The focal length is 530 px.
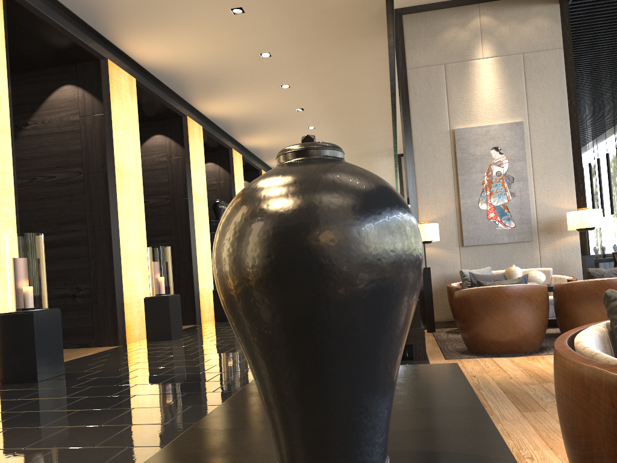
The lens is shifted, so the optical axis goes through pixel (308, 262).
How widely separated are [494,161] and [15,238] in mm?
5467

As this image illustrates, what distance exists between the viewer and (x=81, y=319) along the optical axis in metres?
7.70

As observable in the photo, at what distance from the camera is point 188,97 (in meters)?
10.3

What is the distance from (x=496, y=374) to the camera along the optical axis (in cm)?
383

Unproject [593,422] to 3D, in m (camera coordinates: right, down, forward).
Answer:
(0.65, 0.36, 1.22)

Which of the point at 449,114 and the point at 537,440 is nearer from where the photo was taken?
the point at 537,440

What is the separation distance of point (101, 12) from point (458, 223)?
211 inches

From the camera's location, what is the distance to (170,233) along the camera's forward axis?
34.8 ft

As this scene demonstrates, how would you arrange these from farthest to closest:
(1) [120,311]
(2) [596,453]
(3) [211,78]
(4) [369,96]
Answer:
(4) [369,96], (3) [211,78], (1) [120,311], (2) [596,453]

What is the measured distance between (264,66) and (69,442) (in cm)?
755

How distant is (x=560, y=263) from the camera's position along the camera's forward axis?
660 centimetres

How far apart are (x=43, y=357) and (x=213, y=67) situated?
5798mm

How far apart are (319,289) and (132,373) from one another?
480 centimetres

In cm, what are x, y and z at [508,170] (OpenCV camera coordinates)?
(250, -115, 668)

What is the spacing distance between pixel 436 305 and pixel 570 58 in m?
3.47

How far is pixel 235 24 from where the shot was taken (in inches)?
295

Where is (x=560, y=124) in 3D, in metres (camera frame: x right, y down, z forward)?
(3.13, -1.72, 6.62)

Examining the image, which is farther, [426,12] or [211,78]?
[211,78]

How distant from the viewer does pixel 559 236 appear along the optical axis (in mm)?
6603

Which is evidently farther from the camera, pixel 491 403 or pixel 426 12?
pixel 426 12

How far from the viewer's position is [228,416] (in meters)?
1.12

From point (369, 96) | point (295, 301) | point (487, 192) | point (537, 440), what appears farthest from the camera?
point (369, 96)

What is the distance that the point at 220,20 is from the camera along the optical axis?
7352 millimetres
